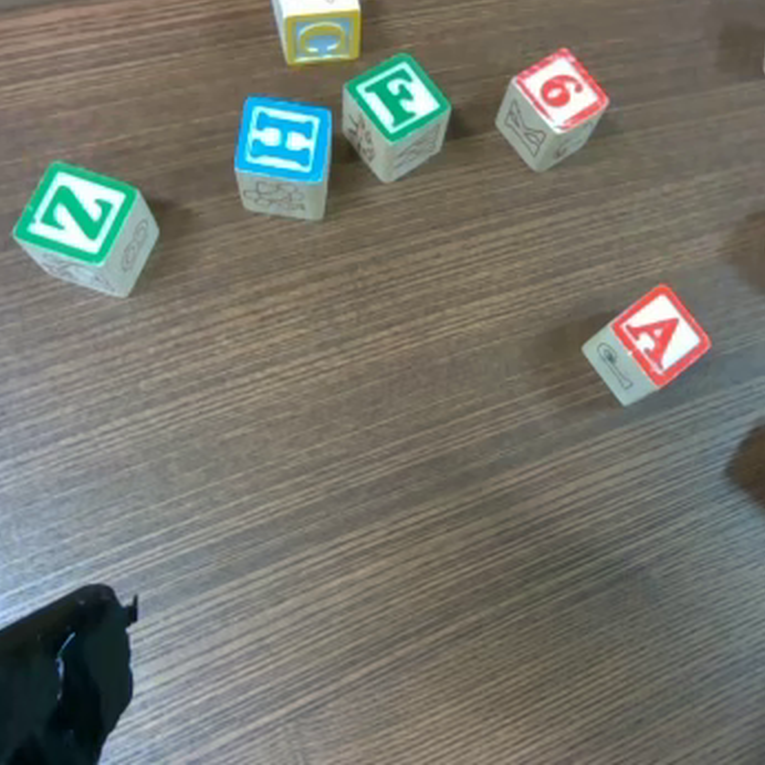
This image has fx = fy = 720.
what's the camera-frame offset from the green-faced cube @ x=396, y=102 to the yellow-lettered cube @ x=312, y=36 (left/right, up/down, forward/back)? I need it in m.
0.035 left / 0.033 up / 0.016 forward

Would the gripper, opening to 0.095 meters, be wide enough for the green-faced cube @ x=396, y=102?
Yes

